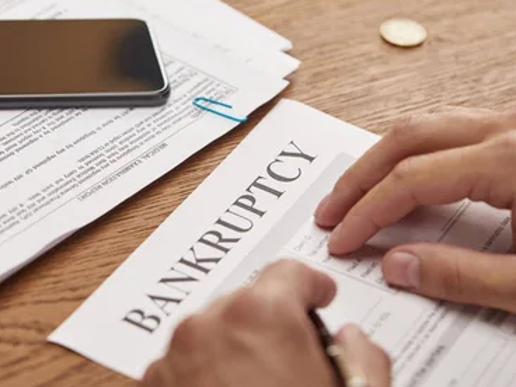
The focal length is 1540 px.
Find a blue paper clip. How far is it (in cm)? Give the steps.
Pixel: (215, 111)
Opposite edges: (194, 100), (247, 119)
Apparent size = √((247 − 194)² + (119 − 100)²) = 56 px
Physical size ≈ 2.7 cm
Distance from the camera = focal length × physical size / apparent size = 1540 × 2.7 / 56 = 74.2 cm
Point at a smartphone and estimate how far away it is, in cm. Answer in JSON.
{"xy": [14, 65], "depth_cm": 72.6}
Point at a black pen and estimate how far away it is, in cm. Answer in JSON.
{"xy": [341, 365], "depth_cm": 58.2}
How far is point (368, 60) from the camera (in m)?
0.776
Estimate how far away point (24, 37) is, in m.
0.744
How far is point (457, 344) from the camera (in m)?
0.632
